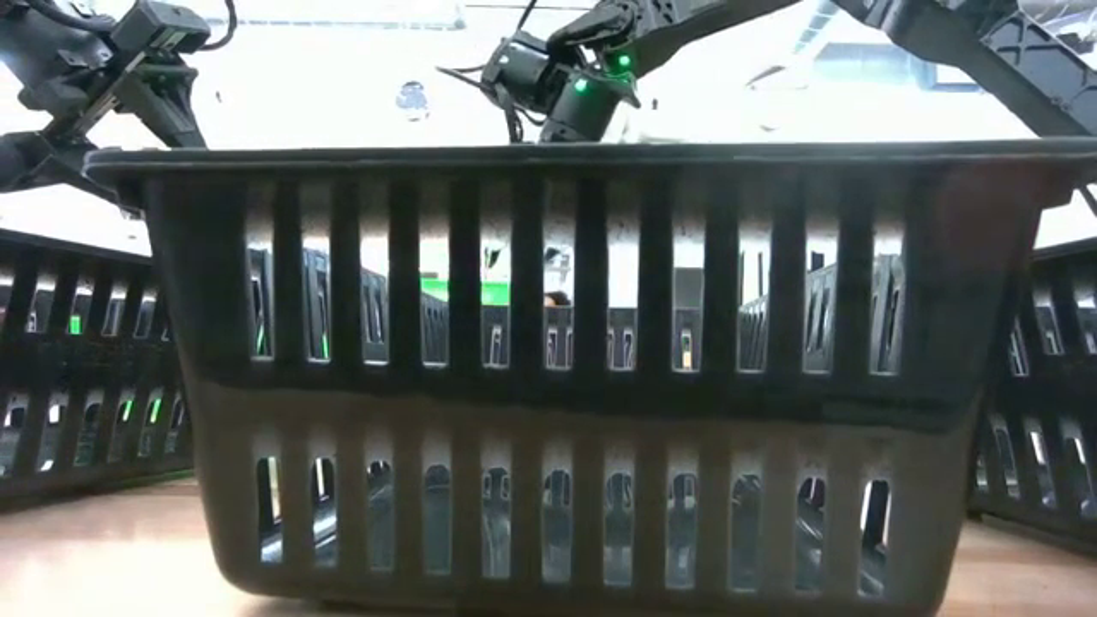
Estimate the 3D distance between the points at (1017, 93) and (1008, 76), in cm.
1.6
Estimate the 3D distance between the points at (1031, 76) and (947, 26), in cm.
6.9
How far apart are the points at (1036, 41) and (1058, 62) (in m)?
0.021
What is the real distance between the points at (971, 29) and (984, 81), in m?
0.049
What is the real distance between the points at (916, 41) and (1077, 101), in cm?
12.4
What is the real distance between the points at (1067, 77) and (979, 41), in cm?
6.2
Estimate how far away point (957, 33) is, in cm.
42.3
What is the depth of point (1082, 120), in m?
0.390
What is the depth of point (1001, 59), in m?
0.411
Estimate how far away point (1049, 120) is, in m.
0.411
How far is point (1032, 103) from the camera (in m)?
0.414
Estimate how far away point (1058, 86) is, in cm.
39.6
